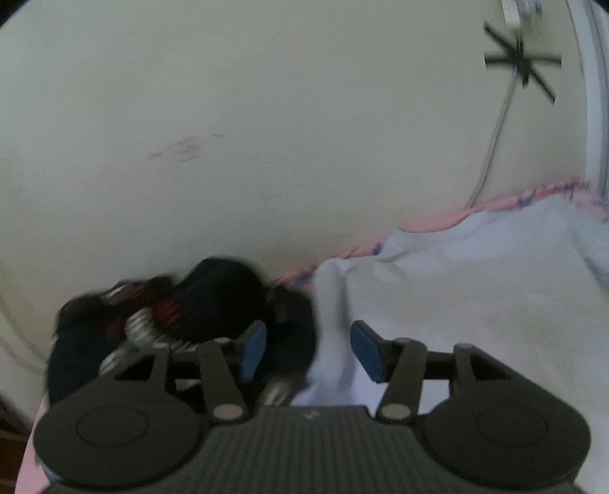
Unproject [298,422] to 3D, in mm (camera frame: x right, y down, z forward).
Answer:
(-3, 36, 56)

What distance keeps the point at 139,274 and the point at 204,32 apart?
1.144 feet

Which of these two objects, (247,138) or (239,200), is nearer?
(247,138)

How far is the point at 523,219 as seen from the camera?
0.349 metres

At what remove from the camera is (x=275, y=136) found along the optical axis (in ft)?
1.039

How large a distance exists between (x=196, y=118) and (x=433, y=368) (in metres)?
0.338

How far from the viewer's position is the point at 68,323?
209mm

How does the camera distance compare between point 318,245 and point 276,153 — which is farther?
point 318,245

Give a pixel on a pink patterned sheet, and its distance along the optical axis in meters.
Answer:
(548, 192), 0.376 meters

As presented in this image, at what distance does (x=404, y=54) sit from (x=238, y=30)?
0.674 ft

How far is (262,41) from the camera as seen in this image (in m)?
0.251

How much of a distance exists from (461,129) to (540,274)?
23.0cm

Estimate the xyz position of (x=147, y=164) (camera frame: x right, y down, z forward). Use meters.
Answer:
(-0.206, -0.125, 0.303)

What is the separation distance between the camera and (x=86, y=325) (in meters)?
0.209

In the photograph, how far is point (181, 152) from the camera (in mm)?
305

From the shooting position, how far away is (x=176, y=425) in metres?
0.051

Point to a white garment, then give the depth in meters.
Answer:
(457, 281), 0.300 meters

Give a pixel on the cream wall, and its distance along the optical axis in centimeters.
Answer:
[266, 114], 30.1 centimeters

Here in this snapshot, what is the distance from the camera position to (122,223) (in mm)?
335
